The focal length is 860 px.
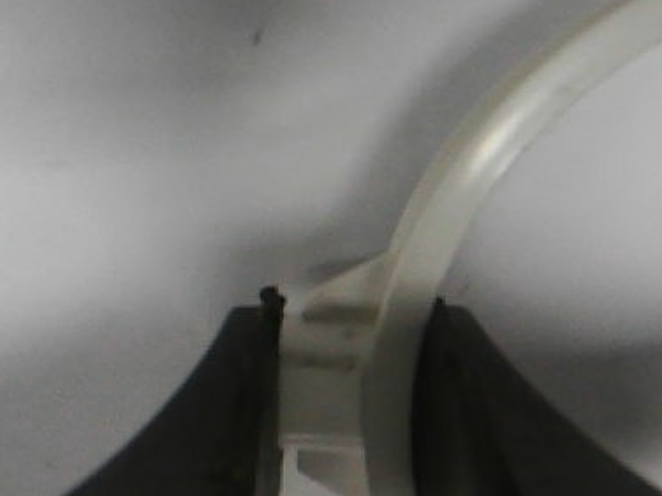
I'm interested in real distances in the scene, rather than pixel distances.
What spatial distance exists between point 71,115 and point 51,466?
5.3cm

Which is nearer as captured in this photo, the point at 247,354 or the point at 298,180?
the point at 247,354

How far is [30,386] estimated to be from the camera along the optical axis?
0.431 ft

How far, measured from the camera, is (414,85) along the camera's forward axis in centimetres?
13.1

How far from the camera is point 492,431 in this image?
0.087 meters

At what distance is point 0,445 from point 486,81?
0.301 ft

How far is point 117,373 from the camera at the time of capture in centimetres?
13.4

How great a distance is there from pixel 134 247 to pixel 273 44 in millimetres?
36

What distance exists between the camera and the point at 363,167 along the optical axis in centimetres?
13.3

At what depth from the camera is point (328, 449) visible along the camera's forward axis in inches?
4.94

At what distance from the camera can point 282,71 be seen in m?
0.127

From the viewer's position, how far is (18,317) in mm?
128

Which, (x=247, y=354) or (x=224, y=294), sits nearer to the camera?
(x=247, y=354)

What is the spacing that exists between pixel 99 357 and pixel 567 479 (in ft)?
0.254

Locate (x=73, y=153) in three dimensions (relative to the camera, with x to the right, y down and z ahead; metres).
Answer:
(-0.037, -0.014, 0.124)

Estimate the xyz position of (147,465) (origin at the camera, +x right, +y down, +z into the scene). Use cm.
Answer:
(-1.7, 2.0, 8.2)

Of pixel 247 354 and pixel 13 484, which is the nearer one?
pixel 247 354

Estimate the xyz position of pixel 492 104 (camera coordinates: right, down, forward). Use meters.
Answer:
(0.022, -0.019, 0.115)

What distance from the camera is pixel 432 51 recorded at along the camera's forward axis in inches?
5.13

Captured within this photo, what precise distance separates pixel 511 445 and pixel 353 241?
57mm

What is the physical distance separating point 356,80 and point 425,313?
37mm
